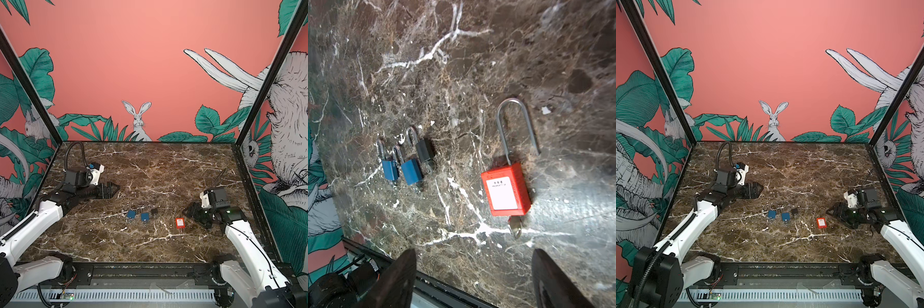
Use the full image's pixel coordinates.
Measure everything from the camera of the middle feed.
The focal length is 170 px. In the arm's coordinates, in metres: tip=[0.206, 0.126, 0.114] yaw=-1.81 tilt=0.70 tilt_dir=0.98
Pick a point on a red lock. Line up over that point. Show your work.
Red lock: at (506, 190)
Going straight down, the gripper lands at: (534, 191)
Gap right in the picture ~ -0.020 m
Gap up in the picture ~ 0.003 m
Picture right, in the arm's axes = (cos(yaw), sin(yaw)) = (cos(-1.81), sin(-1.81)) = (-0.237, -0.972)
Picture up, in the arm's axes = (-sin(yaw), cos(yaw)) = (0.972, -0.237)
Move = gap right * picture right + gap up * picture up = -0.020 * (-0.237, -0.972) + 0.003 * (0.972, -0.237) = (0.008, 0.019) m
Target = tip + move = (0.206, 0.126) + (0.008, 0.019) = (0.214, 0.145) m
Distance to move = sqrt(0.008**2 + 0.019**2) = 0.021 m
Lined up before the move (within 0.02 m)? 0.021 >= 0.02, so no
